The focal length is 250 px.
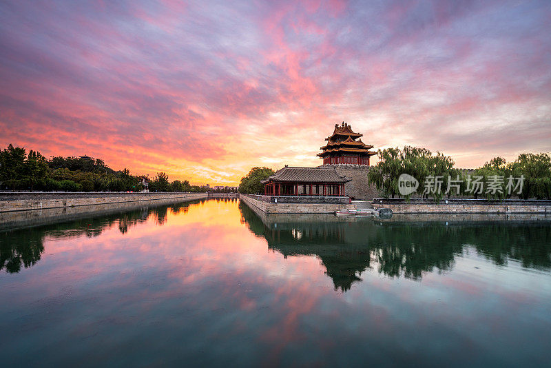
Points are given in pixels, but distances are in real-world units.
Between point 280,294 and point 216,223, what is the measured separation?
59.2ft

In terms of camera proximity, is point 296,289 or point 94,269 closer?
point 296,289

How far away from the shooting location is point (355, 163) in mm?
53781

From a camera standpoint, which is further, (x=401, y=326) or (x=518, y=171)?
(x=518, y=171)

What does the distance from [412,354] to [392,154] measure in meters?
35.0

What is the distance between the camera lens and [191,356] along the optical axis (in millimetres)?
4668

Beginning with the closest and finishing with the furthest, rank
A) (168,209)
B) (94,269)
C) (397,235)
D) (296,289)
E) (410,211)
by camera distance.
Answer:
1. (296,289)
2. (94,269)
3. (397,235)
4. (410,211)
5. (168,209)

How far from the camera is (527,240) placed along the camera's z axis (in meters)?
16.7

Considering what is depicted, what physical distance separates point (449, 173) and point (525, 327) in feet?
117

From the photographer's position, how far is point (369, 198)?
51125 mm

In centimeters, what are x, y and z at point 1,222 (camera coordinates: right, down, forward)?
(-2286, 325, 2098)

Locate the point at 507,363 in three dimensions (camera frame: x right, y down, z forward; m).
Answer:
(4.26, 3.28, 4.60)

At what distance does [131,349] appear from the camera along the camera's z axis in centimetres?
485

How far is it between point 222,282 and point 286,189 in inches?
1205

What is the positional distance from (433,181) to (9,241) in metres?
42.7

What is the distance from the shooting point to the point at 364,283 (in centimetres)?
852

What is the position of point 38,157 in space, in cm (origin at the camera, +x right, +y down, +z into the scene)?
(-4195, -469, 4444)

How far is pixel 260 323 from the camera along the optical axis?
5816mm

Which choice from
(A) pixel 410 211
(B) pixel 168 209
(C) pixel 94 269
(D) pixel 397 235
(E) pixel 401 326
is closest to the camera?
(E) pixel 401 326

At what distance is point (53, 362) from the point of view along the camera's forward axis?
14.6ft

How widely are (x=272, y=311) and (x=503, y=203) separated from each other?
4653 centimetres

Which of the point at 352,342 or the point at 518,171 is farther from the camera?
the point at 518,171

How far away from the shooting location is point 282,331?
5492 mm
